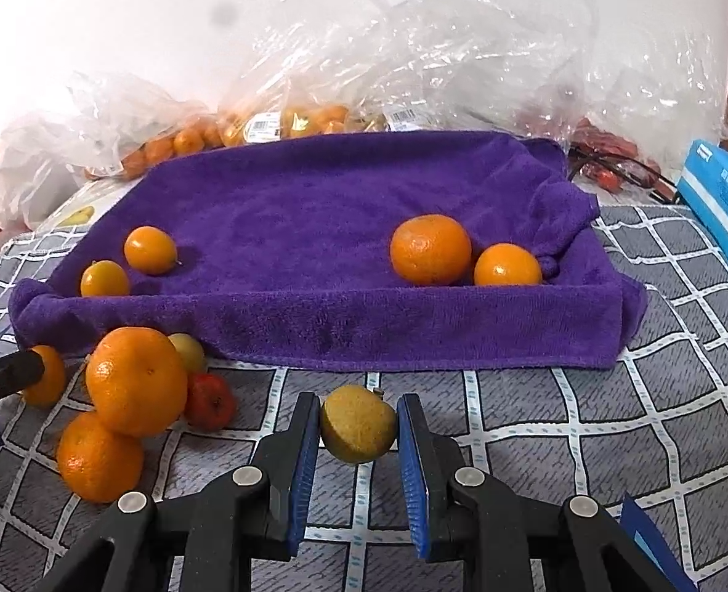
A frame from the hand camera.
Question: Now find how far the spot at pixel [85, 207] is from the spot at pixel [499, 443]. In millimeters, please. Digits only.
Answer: 467

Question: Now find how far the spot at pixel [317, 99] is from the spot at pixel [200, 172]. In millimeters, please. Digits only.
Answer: 157

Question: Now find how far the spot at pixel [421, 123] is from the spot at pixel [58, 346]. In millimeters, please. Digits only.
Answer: 347

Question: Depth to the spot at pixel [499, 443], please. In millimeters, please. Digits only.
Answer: 130

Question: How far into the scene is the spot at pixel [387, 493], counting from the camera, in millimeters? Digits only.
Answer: 121

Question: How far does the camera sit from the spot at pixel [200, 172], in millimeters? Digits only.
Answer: 310

